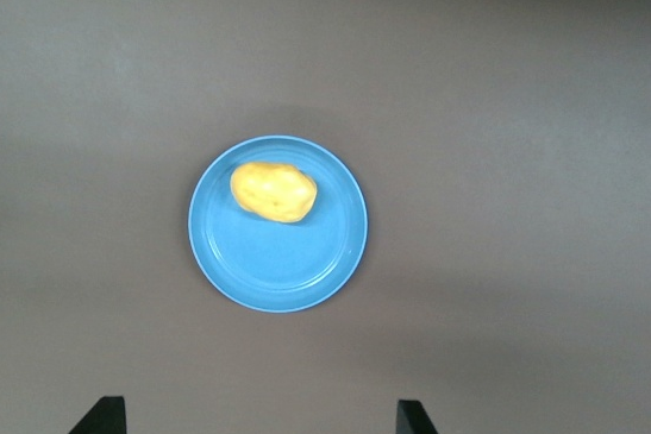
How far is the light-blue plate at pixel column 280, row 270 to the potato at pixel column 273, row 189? 10.5 centimetres
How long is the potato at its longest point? 8.7 centimetres
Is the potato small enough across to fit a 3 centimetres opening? No
